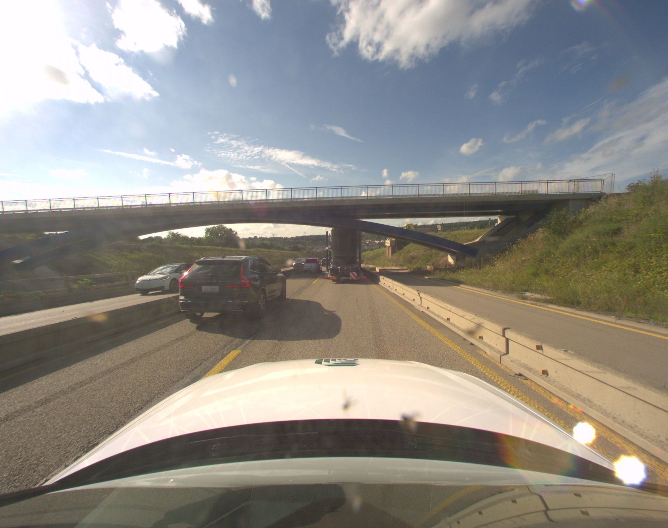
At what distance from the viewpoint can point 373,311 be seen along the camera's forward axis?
7654 millimetres

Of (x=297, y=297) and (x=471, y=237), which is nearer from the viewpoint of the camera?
(x=297, y=297)

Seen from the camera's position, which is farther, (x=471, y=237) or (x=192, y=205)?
(x=471, y=237)

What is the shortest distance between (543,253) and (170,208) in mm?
30330

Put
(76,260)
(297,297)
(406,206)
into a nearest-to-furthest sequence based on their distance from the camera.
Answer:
(297,297), (406,206), (76,260)

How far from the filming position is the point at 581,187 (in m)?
25.2

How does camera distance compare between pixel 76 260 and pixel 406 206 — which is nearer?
pixel 406 206

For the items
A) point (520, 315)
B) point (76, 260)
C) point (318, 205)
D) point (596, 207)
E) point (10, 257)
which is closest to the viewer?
point (520, 315)

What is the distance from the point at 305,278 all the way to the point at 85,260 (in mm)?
50897

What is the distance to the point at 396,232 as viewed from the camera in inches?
1123

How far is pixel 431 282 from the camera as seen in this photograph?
15.7m

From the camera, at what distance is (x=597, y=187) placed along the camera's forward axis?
82.6ft

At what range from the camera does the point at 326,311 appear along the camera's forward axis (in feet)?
24.8

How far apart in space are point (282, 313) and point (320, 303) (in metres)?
1.95

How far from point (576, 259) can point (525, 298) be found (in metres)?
4.94

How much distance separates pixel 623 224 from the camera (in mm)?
11597

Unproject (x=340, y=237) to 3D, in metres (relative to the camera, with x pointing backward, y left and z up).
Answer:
(-16.25, -0.36, 1.62)

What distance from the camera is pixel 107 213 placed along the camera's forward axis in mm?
26518

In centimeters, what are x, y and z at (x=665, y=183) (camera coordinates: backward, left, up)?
(-1241, -1549, 374)

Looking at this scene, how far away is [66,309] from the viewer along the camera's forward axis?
9.61 meters

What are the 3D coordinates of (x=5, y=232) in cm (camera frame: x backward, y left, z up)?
(-3491, 4344, 416)

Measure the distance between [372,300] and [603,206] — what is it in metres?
14.7

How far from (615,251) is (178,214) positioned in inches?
1320
